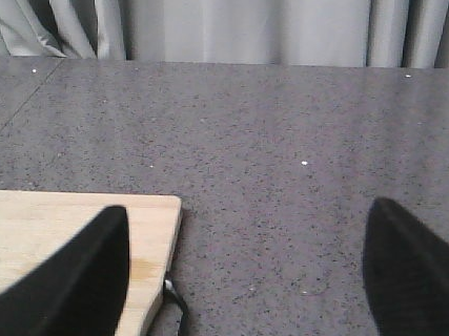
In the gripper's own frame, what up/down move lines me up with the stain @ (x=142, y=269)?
Down 17.5 cm

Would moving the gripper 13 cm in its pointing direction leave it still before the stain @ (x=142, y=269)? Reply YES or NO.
YES

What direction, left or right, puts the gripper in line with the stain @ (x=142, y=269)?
Left

